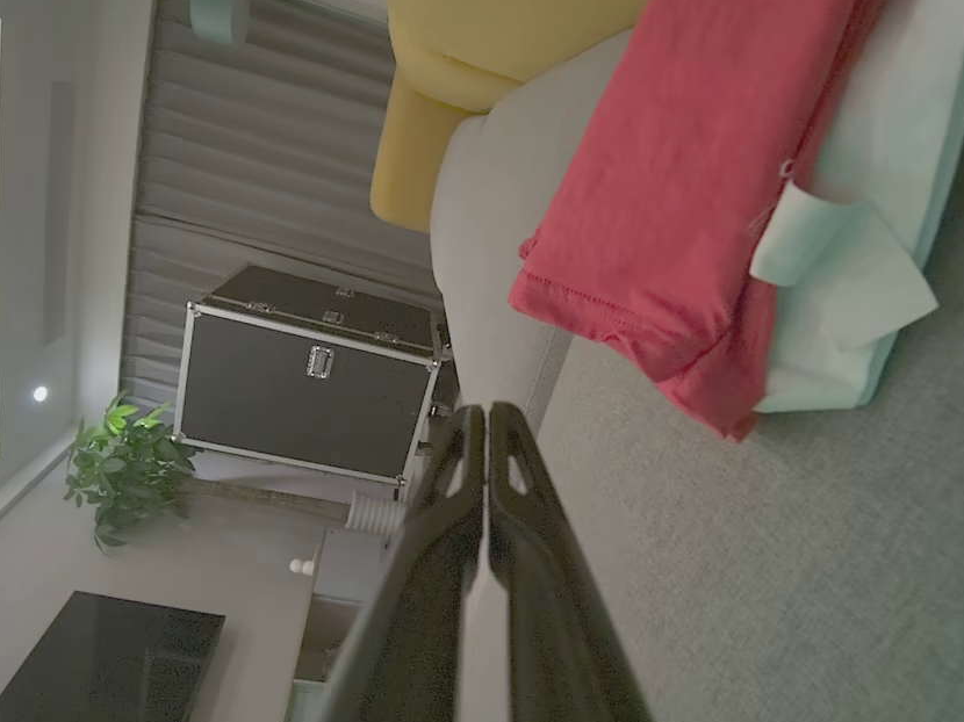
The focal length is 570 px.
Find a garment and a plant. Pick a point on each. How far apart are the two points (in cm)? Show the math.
Garment: at (725, 135), depth ≈ 17.6 cm
Plant: at (127, 466), depth ≈ 305.0 cm
Gap in the image plane ≈ 204.7 cm
Depth gap = 305.0 - 17.6 = 287.4 cm
Straight-line distance = sqrt(gap in the image plane^2 + depth gap^2) = sqrt(204.7^2 + 287.4^2) = 352.8 cm
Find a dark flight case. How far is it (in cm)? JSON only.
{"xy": [310, 370], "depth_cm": 272.0}
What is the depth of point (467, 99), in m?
1.933
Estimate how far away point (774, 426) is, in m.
0.191
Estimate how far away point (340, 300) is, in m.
3.212
